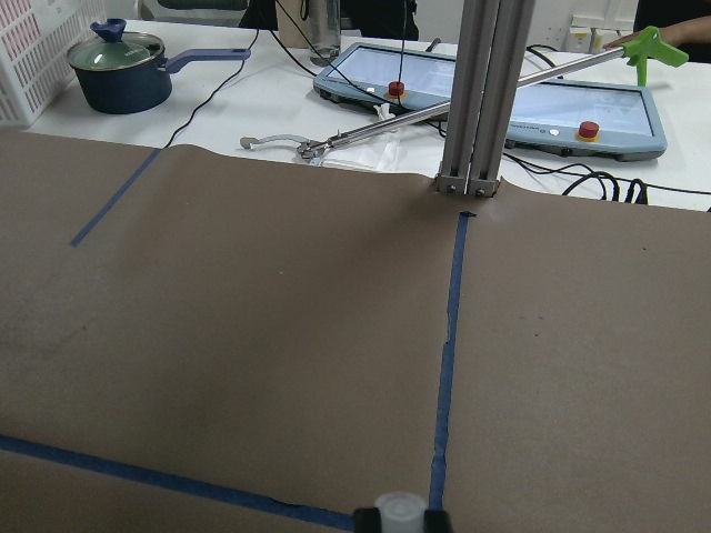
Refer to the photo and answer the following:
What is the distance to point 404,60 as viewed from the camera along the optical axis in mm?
1034

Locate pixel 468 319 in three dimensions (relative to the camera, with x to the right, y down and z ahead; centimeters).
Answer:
(10.1, 4.9, 46.4)

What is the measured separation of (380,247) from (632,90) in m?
0.69

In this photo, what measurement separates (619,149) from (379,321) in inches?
22.23

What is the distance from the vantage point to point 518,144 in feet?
2.78

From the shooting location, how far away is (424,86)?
0.95 metres

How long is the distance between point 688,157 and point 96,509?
929mm

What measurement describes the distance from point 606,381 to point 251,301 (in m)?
0.31

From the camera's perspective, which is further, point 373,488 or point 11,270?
point 11,270

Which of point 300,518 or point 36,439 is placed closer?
point 300,518

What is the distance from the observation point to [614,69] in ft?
3.36

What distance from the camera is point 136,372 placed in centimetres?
42.6

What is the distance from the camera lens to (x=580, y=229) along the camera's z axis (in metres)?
0.55

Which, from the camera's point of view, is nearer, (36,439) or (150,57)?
(36,439)

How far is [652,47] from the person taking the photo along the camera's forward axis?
3.064 ft

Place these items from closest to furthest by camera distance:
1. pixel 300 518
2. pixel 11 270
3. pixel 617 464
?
pixel 300 518
pixel 617 464
pixel 11 270

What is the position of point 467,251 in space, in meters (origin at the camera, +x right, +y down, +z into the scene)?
(0.113, -0.014, 0.526)

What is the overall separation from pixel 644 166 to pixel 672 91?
11.81 inches

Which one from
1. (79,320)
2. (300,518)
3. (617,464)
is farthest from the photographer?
(79,320)

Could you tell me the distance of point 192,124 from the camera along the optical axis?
918 millimetres

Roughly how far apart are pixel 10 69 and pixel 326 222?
65.4cm

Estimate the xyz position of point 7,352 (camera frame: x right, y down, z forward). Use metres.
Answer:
(-0.301, 0.076, 0.440)

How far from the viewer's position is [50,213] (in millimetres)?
576
